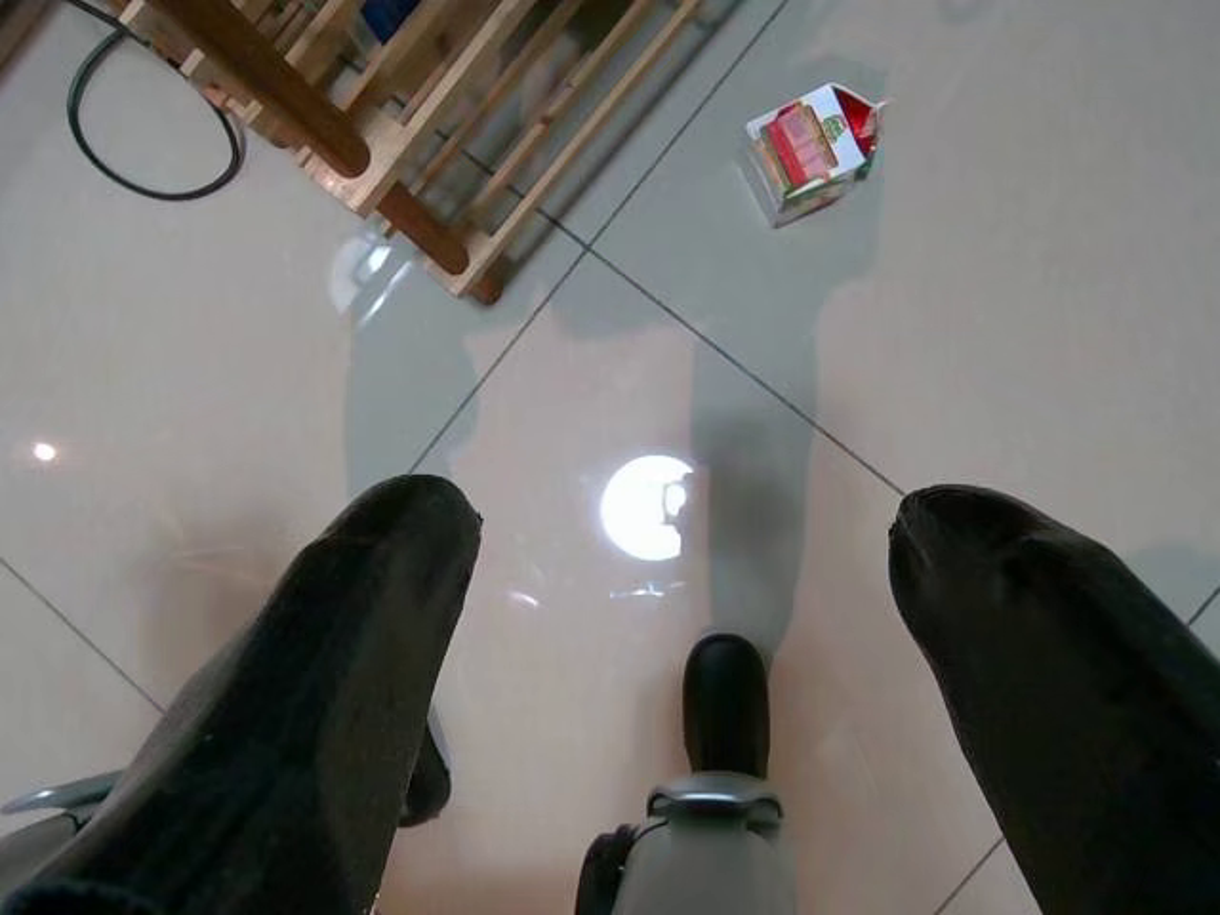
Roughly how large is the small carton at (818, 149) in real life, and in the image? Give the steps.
Real size ~ 8.7 cm
Edge pixels: (794, 99), (841, 195)
Size in pixels = sqrt((841 - 794)**2 + (195 - 99)**2) = 107 px
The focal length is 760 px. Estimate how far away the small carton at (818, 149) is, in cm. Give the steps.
Depth = focal length * real size / size in pixels = 760 * 8.7 / 107 = 61.8 cm
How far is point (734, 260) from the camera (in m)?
0.670
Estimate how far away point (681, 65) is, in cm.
67.8
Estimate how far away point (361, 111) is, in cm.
40.7
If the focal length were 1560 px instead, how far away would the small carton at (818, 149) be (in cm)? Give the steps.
Depth = focal length * real size / size in pixels = 1560 * 8.7 / 107 = 126.8 cm
